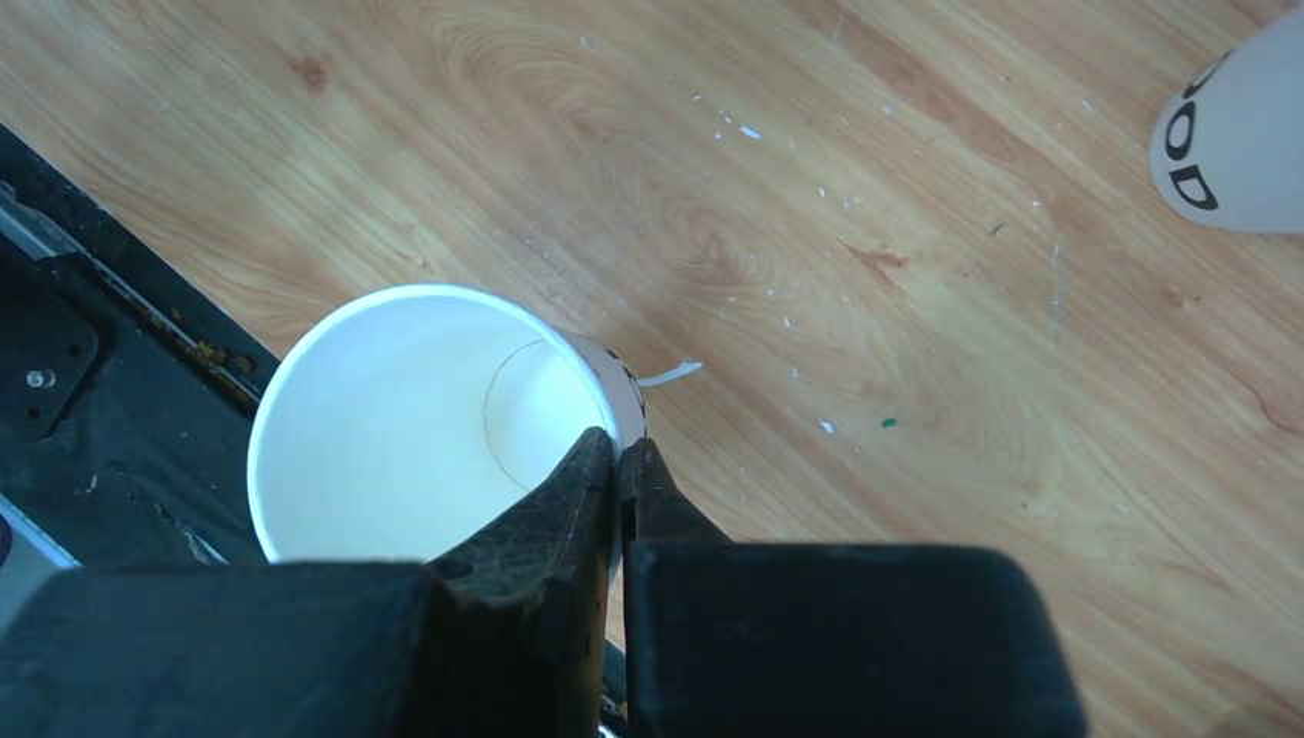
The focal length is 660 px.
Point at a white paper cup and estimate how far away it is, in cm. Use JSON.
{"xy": [437, 395], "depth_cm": 19.0}
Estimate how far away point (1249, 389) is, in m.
0.253
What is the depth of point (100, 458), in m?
0.323
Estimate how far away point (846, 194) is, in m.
0.268
